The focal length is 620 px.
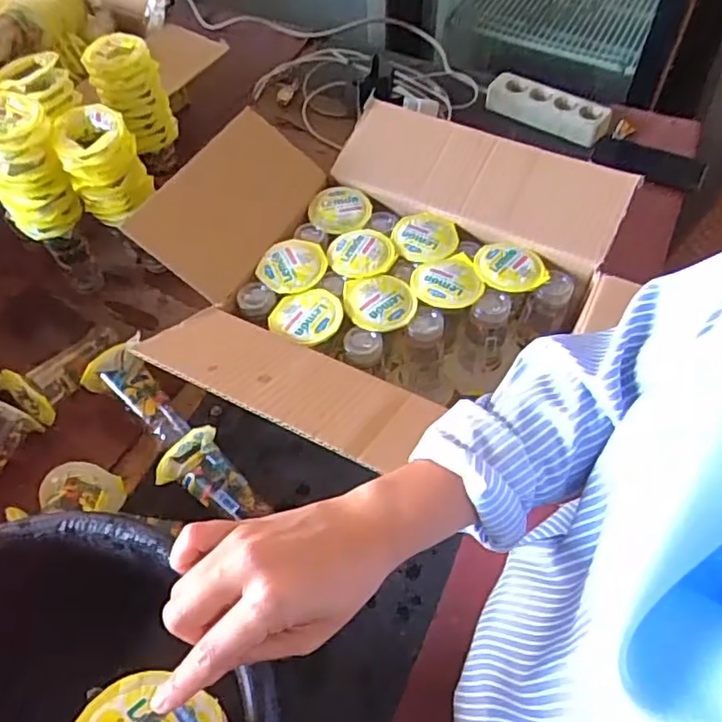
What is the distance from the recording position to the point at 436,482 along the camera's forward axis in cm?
33.6

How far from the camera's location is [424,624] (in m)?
0.573

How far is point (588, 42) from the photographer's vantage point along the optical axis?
1343 mm

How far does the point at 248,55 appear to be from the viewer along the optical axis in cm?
117.7

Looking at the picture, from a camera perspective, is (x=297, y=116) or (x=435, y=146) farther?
(x=297, y=116)

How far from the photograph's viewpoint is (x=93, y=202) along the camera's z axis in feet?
2.303

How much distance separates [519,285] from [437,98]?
22.14 inches

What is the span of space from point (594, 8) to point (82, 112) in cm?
122.5

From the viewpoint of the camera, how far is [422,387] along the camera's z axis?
695mm

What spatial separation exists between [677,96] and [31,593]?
1.692 m

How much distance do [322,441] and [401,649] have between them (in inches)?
8.95

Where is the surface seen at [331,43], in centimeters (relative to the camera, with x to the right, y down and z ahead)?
(-5.6, -60.1, 120.6)

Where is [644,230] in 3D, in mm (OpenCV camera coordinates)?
(434, -199, 958)

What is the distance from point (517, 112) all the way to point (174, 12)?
0.724m

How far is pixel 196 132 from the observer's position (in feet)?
3.534

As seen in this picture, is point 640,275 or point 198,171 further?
point 640,275

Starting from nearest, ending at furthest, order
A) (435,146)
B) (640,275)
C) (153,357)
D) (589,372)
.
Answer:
(589,372), (153,357), (435,146), (640,275)

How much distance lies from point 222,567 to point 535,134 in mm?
1007

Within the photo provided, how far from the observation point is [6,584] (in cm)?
55.8

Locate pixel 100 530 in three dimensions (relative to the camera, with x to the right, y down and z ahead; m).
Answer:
(-0.170, 0.111, 0.404)

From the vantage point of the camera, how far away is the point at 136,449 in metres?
0.685

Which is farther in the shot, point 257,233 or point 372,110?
point 372,110

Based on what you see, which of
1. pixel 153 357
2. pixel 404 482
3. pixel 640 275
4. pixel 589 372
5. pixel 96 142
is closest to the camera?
pixel 404 482
